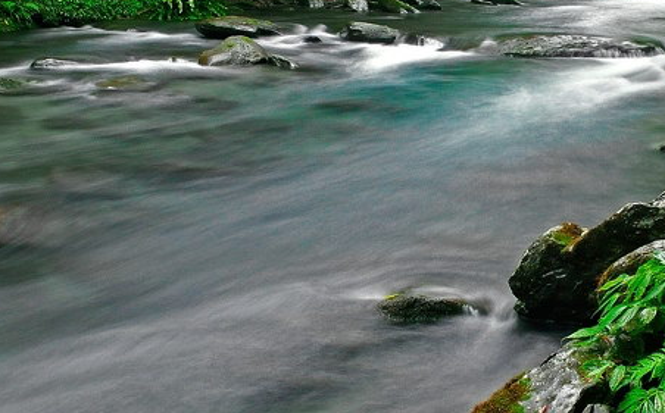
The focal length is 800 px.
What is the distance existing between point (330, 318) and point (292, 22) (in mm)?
11513

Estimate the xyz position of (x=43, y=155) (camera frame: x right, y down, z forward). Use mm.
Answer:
(-2515, -455, 7280)

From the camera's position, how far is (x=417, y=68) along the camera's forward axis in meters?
11.5

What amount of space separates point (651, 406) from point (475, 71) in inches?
357

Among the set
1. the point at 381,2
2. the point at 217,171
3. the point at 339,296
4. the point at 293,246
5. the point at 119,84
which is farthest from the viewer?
the point at 381,2

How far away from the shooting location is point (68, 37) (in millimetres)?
13269

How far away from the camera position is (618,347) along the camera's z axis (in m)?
2.76

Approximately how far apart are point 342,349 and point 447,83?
715 centimetres

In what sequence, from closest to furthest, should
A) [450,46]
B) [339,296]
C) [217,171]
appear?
[339,296] → [217,171] → [450,46]

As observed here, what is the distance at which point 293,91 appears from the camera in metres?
9.90

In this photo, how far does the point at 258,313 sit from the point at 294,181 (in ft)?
7.95

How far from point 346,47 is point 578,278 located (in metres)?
9.75

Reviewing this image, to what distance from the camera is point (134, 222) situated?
18.7ft

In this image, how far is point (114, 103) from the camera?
924cm

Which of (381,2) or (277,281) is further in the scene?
(381,2)

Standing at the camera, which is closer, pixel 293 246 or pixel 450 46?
pixel 293 246

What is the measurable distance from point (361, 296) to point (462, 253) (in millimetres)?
887

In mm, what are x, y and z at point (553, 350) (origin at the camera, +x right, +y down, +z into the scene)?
(1032, 673, 3655)

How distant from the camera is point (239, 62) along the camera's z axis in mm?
11159

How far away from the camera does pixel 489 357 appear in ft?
12.0

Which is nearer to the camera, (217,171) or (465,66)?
(217,171)

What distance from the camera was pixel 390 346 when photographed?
3.77 metres

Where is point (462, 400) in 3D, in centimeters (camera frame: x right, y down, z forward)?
(55, 82, 335)
